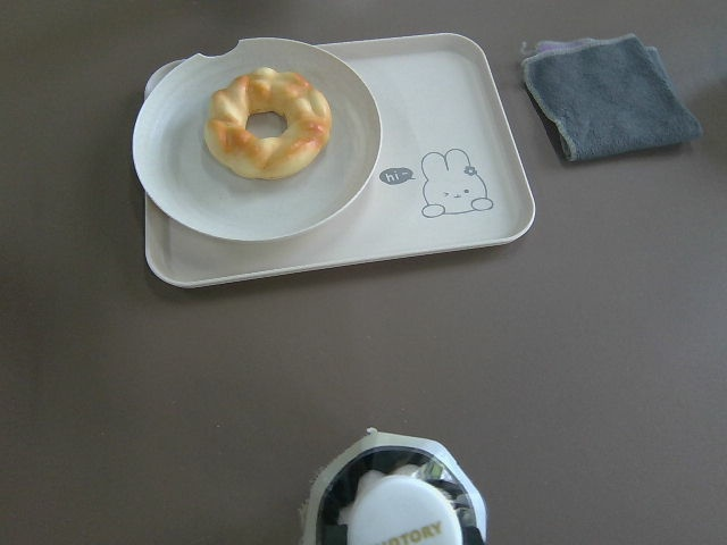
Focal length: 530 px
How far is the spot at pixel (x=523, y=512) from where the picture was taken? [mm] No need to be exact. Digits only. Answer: 347
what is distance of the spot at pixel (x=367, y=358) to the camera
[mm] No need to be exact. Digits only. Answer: 384
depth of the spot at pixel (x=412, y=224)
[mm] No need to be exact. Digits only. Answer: 426
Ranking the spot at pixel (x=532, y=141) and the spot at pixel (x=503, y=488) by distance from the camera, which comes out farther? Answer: spot at pixel (x=532, y=141)
